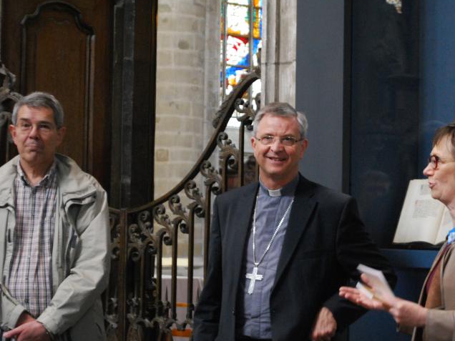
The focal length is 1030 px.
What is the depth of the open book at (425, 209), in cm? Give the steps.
Edges: (423, 178), (423, 243)
Physical size ~ 29.4 cm
Apparent size = 243 - 178 = 65 px
Distance = focal length * physical size / apparent size = 1030 * 29.4 / 65 = 465.9 cm
